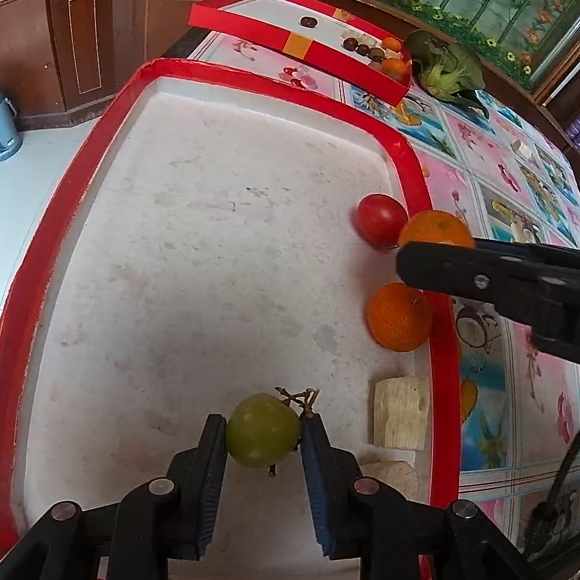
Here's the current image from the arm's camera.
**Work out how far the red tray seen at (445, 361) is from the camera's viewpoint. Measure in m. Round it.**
The distance from the camera to the red tray seen at (445, 361) is 0.16 metres.

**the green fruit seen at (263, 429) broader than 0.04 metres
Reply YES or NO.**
NO

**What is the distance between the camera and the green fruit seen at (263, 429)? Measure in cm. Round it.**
Measured from the camera, the green fruit seen at (263, 429) is 11 centimetres away.

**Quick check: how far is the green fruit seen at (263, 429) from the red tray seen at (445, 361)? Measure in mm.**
The green fruit seen at (263, 429) and the red tray seen at (445, 361) sit about 111 millimetres from each other.

